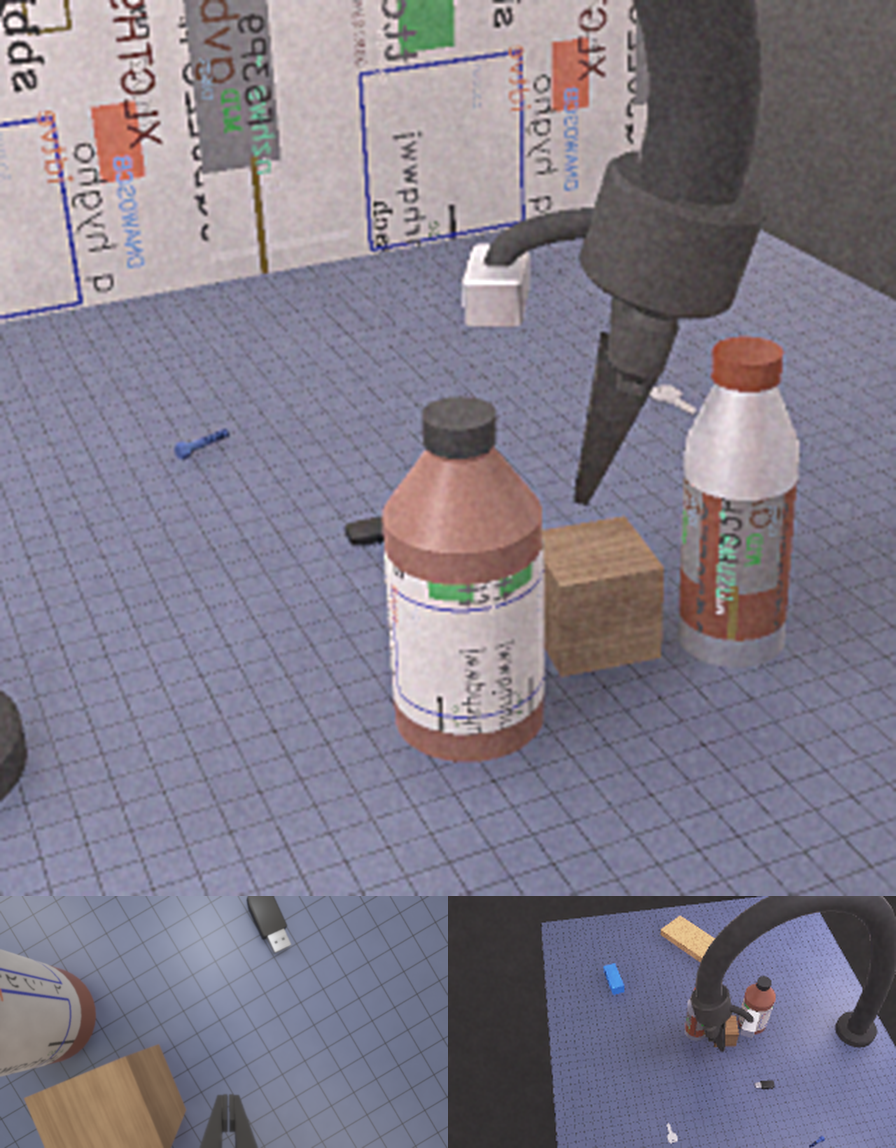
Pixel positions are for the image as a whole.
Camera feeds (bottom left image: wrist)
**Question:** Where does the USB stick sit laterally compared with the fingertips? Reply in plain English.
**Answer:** Compared with the fingertips, the USB stick sits off to the side by 2.7 centimetres to the right.

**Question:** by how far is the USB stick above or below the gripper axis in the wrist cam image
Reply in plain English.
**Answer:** Aligning the fingers with the USB stick, as seen in the wrist camera, takes a vertical move of 9.1 centimetres up.

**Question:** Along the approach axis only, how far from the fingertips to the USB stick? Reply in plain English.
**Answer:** Only counting the approach direction, the USB stick is forward of the fingertip plane by 6.2 centimetres.

